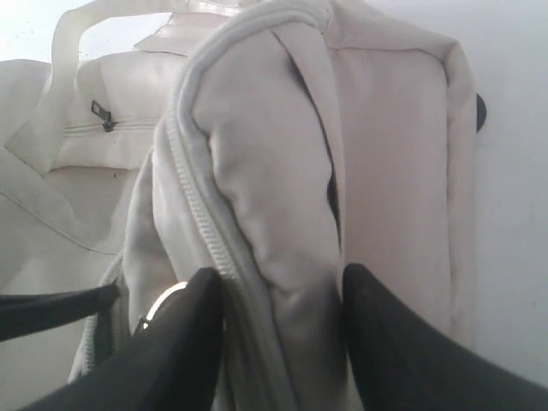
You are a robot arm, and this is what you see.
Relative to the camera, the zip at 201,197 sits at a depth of 12 centimeters.
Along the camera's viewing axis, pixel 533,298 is 20 centimeters out.
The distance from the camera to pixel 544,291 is 20 centimeters.
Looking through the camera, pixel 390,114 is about 24 centimeters away.
